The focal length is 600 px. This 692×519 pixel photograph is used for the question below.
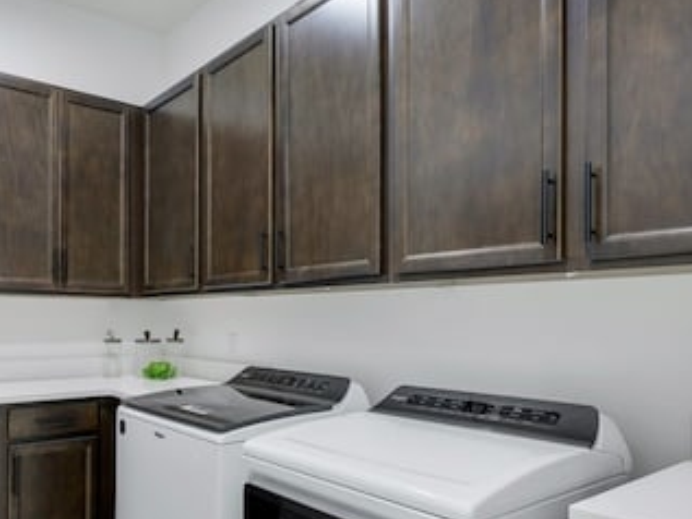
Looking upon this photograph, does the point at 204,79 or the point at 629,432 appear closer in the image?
the point at 629,432

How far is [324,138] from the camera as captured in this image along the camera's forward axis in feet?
6.84

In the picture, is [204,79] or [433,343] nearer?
[433,343]

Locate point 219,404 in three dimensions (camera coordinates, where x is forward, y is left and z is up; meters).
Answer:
(2.08, 0.46, -0.53)

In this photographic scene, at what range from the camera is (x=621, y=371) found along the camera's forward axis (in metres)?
1.76

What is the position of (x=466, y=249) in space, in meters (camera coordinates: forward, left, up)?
(1.69, -0.30, 0.02)

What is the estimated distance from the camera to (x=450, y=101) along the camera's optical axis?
1.75 m

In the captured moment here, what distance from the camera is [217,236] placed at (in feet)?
8.33

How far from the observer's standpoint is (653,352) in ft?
5.63

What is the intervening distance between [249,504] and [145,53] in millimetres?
3000

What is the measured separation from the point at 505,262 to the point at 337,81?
2.83 feet

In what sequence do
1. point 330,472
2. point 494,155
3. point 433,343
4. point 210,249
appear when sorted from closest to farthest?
1. point 330,472
2. point 494,155
3. point 433,343
4. point 210,249

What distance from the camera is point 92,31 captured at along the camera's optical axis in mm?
3382

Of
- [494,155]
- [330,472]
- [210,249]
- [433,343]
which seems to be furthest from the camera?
[210,249]

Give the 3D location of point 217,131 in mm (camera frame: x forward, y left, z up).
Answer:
(2584, 575, 550)

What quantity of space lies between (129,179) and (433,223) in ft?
6.50

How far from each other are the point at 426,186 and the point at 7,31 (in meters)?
2.57

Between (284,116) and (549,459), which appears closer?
(549,459)

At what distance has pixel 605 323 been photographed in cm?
180

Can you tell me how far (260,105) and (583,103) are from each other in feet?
4.03

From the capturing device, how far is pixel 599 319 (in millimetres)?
1815

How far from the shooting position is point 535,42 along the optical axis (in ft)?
5.22

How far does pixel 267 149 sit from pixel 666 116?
4.32 ft
